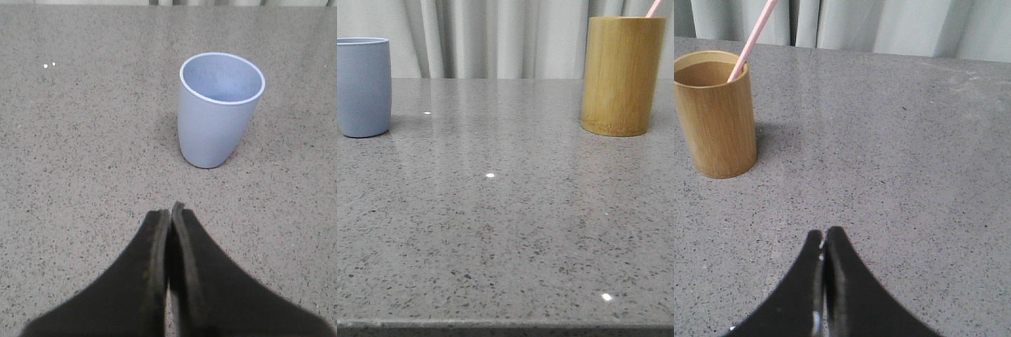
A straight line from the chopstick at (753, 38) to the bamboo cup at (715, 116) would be 9 centimetres long.
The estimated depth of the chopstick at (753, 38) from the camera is 35 centimetres.
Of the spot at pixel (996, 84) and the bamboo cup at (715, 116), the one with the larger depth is the spot at pixel (996, 84).
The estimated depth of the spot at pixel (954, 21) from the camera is 67 centimetres.
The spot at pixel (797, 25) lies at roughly 67 centimetres from the camera.
